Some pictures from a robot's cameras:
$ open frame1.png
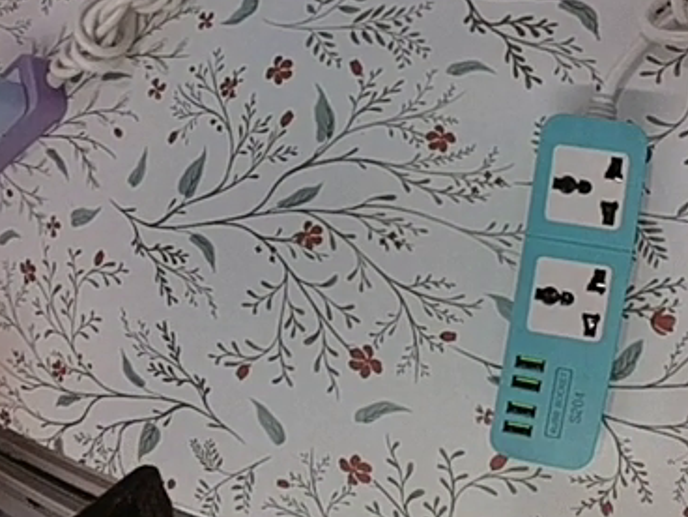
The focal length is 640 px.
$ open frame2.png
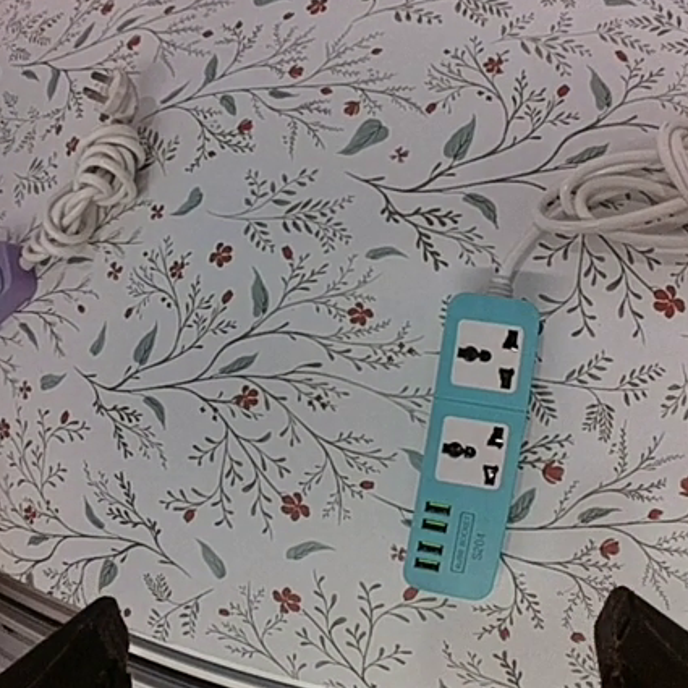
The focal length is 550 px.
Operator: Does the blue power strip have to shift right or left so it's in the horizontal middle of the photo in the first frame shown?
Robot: left
